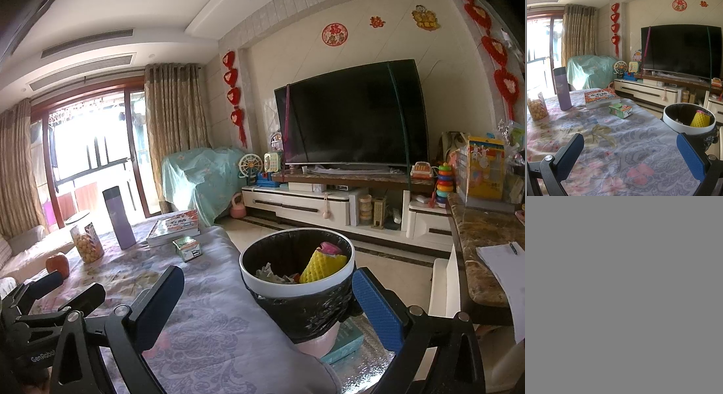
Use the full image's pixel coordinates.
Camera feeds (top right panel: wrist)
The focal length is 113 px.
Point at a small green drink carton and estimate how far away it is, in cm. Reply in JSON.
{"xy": [620, 110], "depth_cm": 38.1}
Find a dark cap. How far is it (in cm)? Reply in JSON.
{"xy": [559, 71], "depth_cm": 39.9}
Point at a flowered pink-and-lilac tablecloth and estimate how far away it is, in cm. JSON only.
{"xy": [628, 149], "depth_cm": 24.7}
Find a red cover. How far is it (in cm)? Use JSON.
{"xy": [601, 96], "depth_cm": 51.2}
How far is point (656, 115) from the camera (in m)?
1.361
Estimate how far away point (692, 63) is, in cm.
119.3
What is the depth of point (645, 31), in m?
1.441
